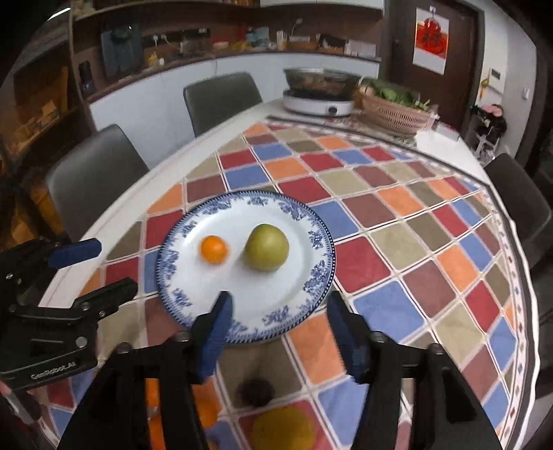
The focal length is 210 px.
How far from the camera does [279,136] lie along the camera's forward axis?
1.577 feet

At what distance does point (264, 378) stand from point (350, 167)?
377 mm

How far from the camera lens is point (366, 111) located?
0.533m

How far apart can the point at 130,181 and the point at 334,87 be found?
0.753 metres

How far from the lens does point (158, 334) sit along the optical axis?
0.188m

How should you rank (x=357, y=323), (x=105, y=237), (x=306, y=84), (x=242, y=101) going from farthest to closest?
(x=242, y=101) → (x=306, y=84) → (x=105, y=237) → (x=357, y=323)

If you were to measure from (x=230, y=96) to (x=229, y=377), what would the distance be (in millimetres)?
912

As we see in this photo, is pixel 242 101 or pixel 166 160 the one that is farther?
pixel 242 101

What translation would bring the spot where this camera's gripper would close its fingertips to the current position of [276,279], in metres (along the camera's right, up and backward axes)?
(-0.005, -0.008, -0.101)

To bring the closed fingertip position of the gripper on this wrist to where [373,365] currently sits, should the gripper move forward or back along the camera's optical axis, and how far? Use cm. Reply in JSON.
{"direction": "back", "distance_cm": 6.7}

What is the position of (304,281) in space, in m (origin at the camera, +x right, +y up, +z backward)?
(0.026, -0.045, -0.222)

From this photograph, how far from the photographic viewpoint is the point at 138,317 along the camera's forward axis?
19.8cm

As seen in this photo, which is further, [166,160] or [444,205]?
[166,160]

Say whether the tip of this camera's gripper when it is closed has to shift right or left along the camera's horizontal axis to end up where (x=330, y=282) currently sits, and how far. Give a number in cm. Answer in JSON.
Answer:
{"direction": "right", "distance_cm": 5.2}

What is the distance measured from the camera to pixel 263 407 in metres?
0.146

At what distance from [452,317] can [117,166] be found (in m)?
0.949

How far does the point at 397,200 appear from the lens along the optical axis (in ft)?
1.048

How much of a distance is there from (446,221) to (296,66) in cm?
178.7

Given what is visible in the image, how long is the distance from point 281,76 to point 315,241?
192.7 cm

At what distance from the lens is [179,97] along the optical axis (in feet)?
2.680

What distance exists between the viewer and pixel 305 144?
0.447 m

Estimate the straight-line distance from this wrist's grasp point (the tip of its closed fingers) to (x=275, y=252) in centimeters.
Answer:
7.8

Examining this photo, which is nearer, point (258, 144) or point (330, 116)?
point (258, 144)

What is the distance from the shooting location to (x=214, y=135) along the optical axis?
19.89 inches

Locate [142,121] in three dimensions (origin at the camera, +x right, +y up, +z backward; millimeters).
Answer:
(-618, 527, -703)

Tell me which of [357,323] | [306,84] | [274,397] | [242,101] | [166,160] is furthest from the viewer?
[242,101]

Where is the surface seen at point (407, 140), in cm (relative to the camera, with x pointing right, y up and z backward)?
(38.6, 29.8, -51.1)
